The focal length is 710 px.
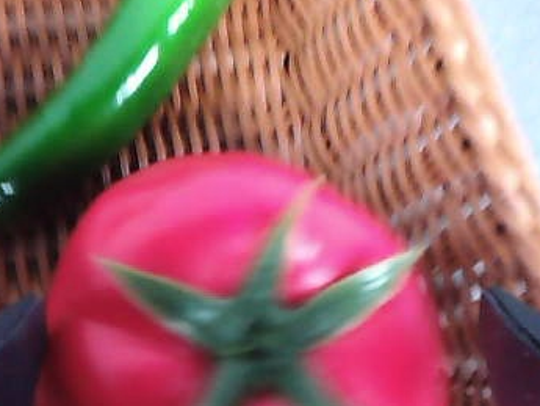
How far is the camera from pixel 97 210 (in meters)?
0.132

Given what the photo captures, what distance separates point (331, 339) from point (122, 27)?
0.360ft

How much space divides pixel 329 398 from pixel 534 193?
76mm

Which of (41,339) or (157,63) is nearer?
(41,339)

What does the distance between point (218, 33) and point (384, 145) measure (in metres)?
0.069

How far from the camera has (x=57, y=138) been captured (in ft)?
0.585

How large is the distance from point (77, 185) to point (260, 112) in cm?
5.8

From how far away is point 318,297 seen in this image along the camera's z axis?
0.375ft

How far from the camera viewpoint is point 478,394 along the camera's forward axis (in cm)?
16.9

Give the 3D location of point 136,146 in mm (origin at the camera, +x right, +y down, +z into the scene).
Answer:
(-38, -16, 204)

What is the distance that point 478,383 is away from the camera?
6.62 inches

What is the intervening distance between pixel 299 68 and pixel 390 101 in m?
0.041

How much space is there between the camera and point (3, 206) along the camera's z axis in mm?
178

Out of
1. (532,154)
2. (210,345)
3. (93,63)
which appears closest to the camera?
(210,345)

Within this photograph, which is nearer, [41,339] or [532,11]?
[41,339]

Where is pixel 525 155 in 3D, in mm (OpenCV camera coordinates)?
(58, -11, 163)

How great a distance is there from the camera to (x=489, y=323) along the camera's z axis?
120 millimetres

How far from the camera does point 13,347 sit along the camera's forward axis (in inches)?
4.32

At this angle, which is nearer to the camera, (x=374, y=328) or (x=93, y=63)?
(x=374, y=328)

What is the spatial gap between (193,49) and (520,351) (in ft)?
0.413

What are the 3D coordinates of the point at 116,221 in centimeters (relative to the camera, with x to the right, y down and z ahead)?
(-2.7, 0.3, 12.6)

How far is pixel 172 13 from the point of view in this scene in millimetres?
188

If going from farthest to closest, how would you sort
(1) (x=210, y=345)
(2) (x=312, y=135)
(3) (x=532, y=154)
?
(3) (x=532, y=154) → (2) (x=312, y=135) → (1) (x=210, y=345)
